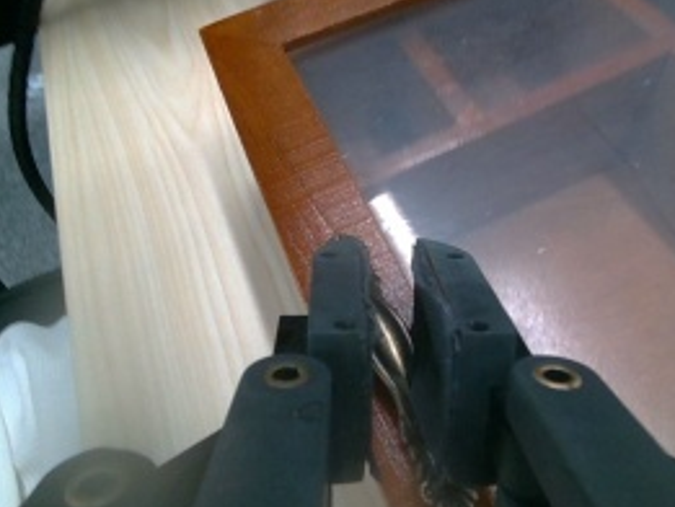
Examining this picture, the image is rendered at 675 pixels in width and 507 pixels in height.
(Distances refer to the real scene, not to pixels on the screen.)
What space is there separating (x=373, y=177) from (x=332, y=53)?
0.056 meters

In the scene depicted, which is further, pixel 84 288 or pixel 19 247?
pixel 19 247

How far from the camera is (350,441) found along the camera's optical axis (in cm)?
8.3

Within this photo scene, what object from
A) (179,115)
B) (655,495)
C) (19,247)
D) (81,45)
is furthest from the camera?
(19,247)

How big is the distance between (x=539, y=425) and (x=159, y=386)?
16.3 cm

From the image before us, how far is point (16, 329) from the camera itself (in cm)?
33.2

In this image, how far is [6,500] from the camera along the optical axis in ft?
0.860

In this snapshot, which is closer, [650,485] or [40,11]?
[650,485]

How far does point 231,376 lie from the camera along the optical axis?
19.7 centimetres

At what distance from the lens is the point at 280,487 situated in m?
0.054

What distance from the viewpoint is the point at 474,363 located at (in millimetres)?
79

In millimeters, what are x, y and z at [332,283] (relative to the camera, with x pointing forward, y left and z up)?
(94, 1, -5)

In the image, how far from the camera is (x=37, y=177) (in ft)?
1.396

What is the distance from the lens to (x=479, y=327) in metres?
0.081

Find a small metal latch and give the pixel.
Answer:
(391,337)

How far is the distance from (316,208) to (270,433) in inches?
4.29

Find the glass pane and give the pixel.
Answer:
(621,177)

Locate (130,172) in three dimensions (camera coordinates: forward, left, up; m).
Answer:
(0.259, 0.095, 0.038)

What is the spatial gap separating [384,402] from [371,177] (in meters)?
0.095
